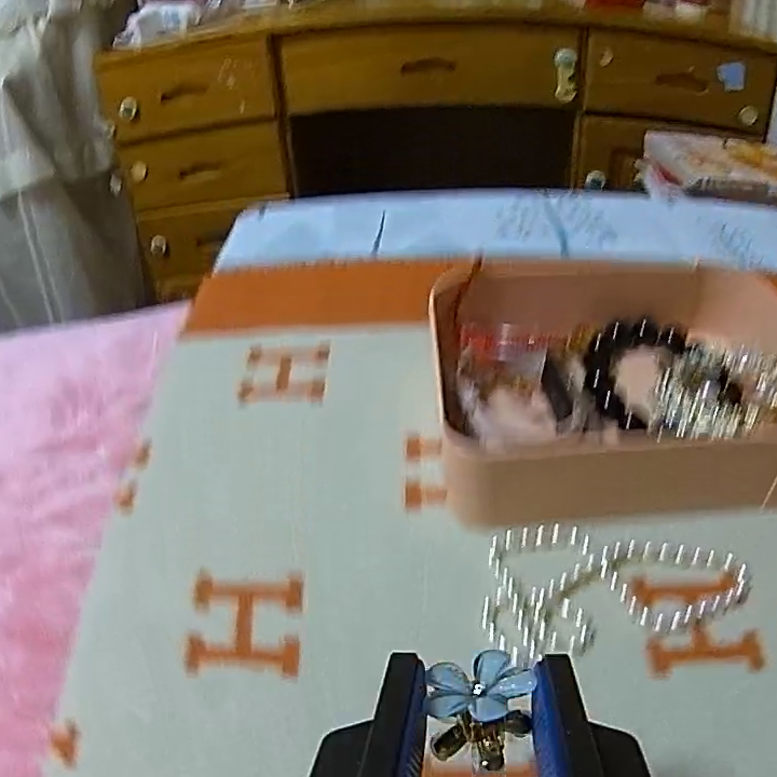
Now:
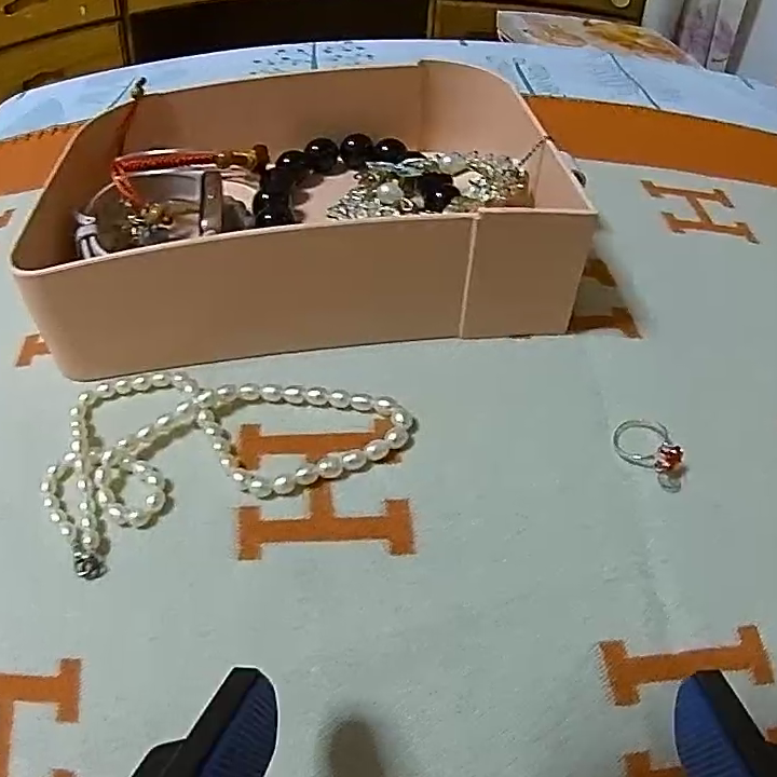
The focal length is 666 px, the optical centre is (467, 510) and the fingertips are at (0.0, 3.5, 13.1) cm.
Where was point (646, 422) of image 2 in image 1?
out of view
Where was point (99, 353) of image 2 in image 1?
[505, 513]
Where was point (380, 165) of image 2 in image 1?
[680, 359]
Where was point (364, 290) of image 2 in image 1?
[714, 482]
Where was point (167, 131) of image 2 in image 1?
[493, 302]
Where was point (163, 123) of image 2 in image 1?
[489, 295]
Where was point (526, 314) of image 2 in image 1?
out of view
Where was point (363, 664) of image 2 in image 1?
[747, 741]
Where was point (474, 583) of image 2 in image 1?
out of view
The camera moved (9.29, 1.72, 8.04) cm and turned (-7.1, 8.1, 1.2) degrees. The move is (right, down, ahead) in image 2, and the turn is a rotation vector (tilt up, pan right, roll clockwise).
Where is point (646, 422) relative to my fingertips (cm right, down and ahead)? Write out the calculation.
In image 1: out of view, so can't triangulate
Depth ≈ 19.6 cm
Right of the camera ≈ 5.4 cm
Down from the camera ≈ -2.7 cm
From the fingertips = (right, down, depth) - fingertips = (5.4, -2.7, 19.6) - (0.0, 3.5, 13.1) = (5.4, -6.2, 6.5) cm
Is that point where the fingertips would close? no
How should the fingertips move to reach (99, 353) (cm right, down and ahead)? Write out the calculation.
In image 1: (505, 513)
Lens distortion: too large to triangulate
Depth ≈ 18.0 cm
Right of the camera ≈ -11.4 cm
Down from the camera ≈ -4.9 cm
From the fingertips = (right, down, depth) - fingertips = (-11.4, -4.9, 18.0) - (0.0, 3.5, 13.1) = (-11.4, -8.4, 4.9) cm
Is that point where the fingertips would close? no
